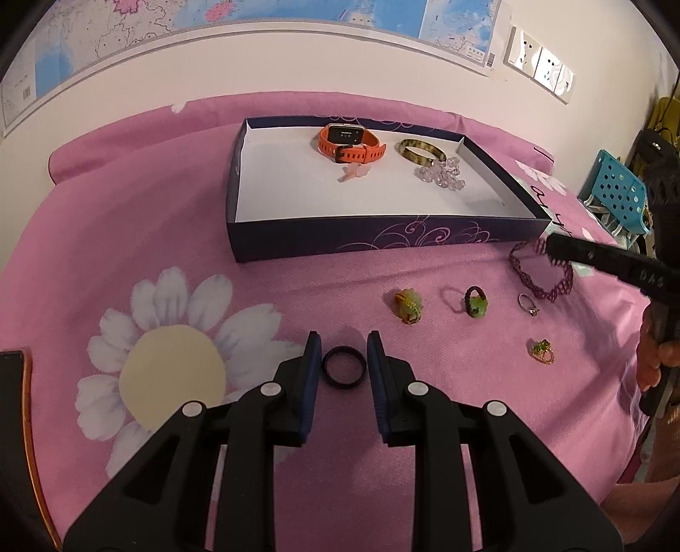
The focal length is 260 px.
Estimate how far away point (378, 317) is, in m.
0.143
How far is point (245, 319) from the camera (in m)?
0.130
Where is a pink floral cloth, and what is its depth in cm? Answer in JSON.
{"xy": [123, 254], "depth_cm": 13.9}
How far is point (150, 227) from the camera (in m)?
0.158
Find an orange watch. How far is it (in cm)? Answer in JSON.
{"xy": [352, 150], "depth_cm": 23.2}
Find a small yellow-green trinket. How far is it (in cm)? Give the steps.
Position in the image: (409, 301)
Endpoints: (406, 289), (412, 323)
Apparent size = sqrt((412 - 406)^2 + (323 - 289)^2) = 35 px
Physical size: about 2.0 cm
Depth = focal length * physical size / apparent size = 260 * 2.0 / 35 = 14.9 cm
